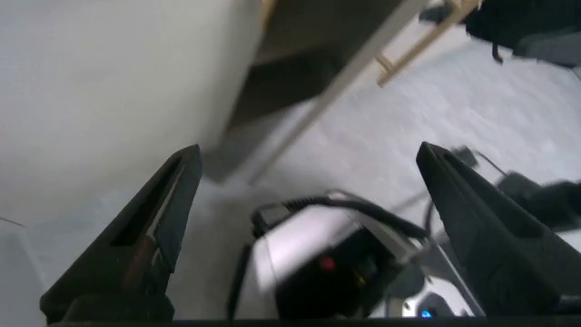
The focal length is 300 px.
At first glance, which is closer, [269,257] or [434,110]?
[269,257]

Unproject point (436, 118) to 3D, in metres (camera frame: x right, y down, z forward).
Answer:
(0.628, -0.209, 1.262)

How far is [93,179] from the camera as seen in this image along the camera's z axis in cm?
52.4

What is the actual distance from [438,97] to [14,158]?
138.8 centimetres

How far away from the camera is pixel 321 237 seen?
63.9 cm

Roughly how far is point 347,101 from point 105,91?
853 millimetres

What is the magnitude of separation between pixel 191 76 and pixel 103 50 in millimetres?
134

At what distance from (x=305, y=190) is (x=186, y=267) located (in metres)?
0.391

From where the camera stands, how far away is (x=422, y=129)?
1.208 metres

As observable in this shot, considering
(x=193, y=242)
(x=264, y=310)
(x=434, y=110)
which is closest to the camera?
(x=264, y=310)

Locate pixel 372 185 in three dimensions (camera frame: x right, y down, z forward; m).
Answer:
(0.289, 0.063, 1.027)

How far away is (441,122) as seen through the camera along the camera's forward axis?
1282 millimetres

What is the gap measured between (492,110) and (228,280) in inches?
60.02

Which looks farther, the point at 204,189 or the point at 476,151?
the point at 476,151

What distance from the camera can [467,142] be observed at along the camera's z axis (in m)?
1.349

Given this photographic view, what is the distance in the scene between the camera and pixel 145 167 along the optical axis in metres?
0.637

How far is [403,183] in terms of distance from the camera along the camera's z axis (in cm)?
110.3

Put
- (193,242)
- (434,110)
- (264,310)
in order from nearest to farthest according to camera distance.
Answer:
(264,310) < (193,242) < (434,110)

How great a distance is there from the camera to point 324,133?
3.188 feet

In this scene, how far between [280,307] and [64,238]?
468 millimetres

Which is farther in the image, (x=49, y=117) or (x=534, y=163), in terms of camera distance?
(x=534, y=163)

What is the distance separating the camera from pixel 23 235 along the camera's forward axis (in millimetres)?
569

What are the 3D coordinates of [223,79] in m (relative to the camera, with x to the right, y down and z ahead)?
(-0.100, -0.135, 0.455)
